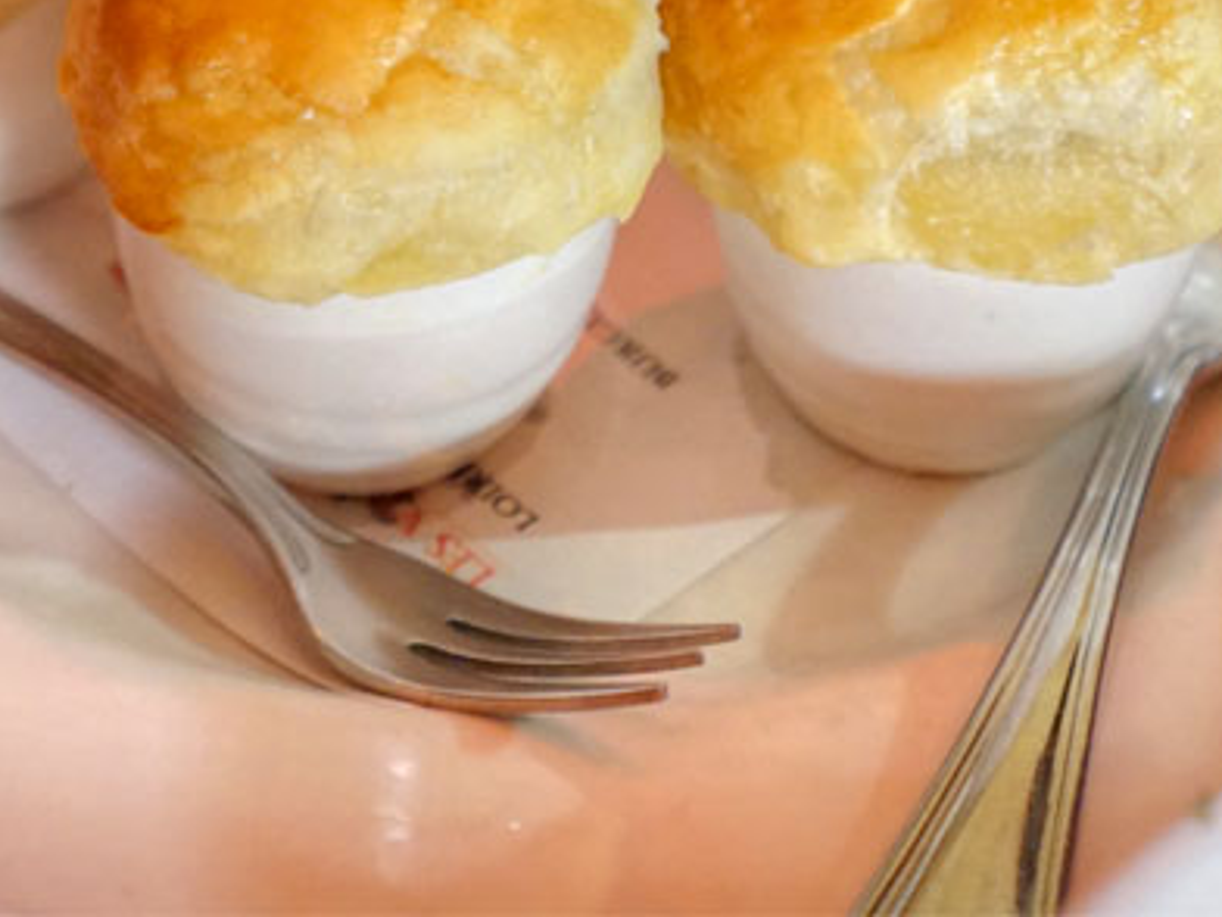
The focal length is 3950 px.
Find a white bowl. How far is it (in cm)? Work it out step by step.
Location: (366, 360)
Edges: (160, 360), (578, 341)
Apparent span = √((578 − 160)² + (360 − 341)²) = 418 px
Real span ≈ 4.3 cm
Depth = focal length × real span / apparent span = 3950 × 4.3 / 418 = 40.6 cm
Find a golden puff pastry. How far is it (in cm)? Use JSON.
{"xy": [974, 35], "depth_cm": 38.7}
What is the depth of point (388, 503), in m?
0.417
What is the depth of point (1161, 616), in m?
0.386
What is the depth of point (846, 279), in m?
0.399
